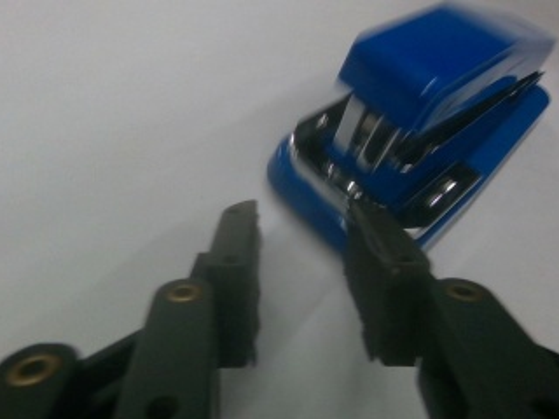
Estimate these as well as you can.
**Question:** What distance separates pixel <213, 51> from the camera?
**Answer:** The depth is 0.169 m.

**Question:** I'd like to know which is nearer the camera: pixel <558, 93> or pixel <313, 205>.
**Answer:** Pixel <313, 205> is closer.

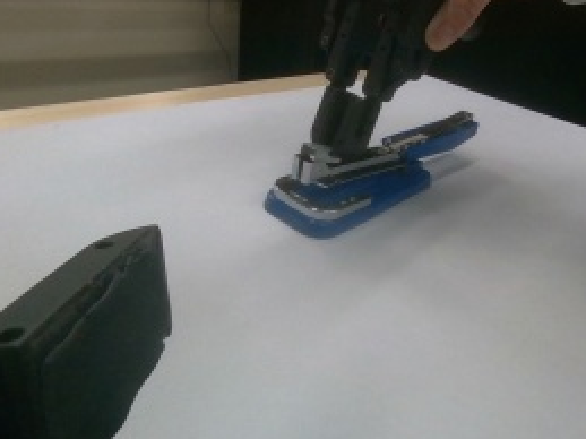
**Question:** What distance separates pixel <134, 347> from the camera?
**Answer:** The depth is 0.082 m.

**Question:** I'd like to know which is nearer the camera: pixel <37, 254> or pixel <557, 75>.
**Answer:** Pixel <37, 254> is closer.

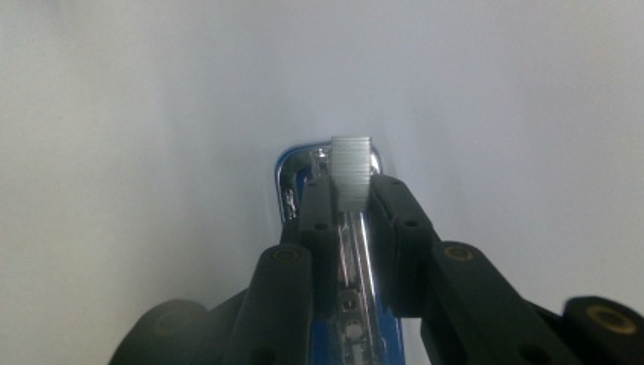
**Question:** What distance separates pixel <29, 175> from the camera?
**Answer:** The depth is 0.186 m.

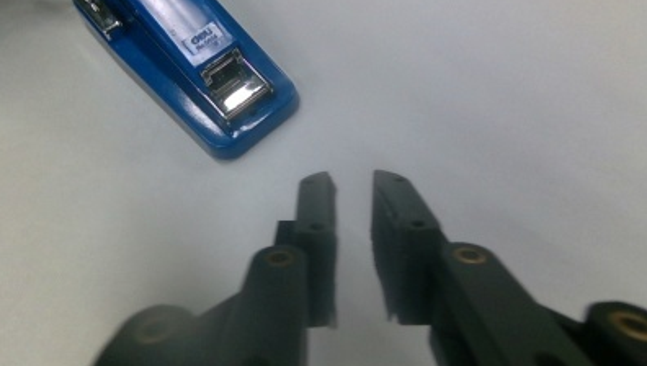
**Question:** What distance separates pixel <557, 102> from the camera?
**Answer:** The depth is 0.162 m.

